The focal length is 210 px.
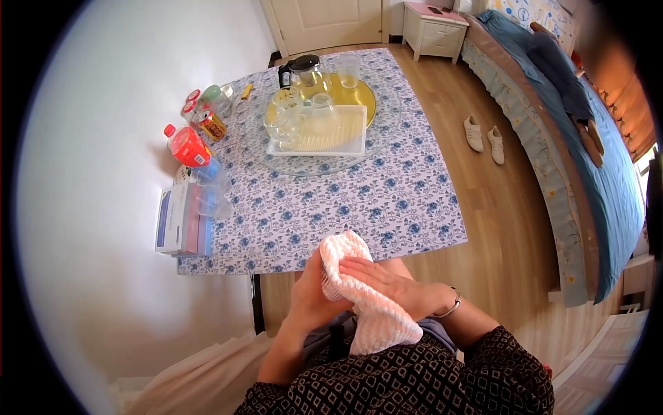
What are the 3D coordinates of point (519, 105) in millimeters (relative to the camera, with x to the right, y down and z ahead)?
(1284, -738, 972)

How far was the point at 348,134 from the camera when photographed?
523 millimetres

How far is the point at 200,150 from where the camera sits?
18.04 inches

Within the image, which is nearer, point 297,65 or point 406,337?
point 406,337

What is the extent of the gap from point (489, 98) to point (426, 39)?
74.8 cm

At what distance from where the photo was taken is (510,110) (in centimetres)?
108.9

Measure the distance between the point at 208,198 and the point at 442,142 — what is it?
1.34 meters

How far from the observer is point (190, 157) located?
0.43 m

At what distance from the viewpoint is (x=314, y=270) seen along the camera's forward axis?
0.930ft

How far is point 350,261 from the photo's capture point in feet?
0.99

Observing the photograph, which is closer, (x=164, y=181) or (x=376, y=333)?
(x=376, y=333)

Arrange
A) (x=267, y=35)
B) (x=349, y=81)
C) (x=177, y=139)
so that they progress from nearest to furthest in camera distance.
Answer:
1. (x=177, y=139)
2. (x=349, y=81)
3. (x=267, y=35)

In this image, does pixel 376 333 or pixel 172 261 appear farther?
pixel 172 261

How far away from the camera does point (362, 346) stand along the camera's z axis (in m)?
0.24

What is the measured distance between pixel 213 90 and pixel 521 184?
5.903 ft

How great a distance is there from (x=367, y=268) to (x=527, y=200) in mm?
1458

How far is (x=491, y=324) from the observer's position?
0.794ft

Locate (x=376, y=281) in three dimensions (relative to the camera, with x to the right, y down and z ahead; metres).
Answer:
(0.046, 0.095, 0.262)

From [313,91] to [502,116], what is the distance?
59.18 inches

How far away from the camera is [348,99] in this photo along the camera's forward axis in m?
0.62

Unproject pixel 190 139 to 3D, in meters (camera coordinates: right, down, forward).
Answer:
(-0.381, -0.174, 0.417)

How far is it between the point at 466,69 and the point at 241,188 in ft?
7.17

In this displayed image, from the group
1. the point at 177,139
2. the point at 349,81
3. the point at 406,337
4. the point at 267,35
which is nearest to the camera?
the point at 406,337
